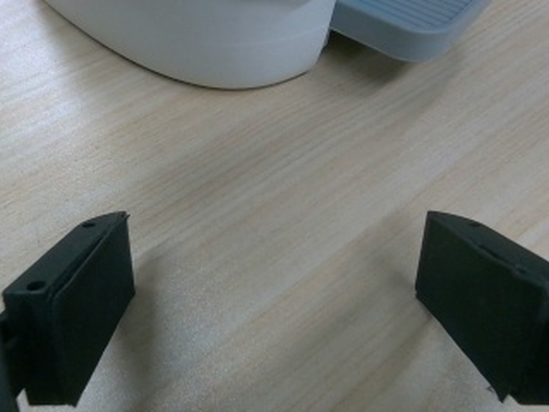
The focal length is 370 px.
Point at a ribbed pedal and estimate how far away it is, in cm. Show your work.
Pixel: (405, 26)
Opposite edges: (337, 30), (462, 30)
Apparent size = 462 - 337 = 125 px
Physical size ≈ 3.9 cm
Distance from the camera = focal length × physical size / apparent size = 370 × 3.9 / 125 = 11.5 cm
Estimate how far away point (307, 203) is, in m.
0.12
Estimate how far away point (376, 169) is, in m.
0.13
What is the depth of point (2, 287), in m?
0.11
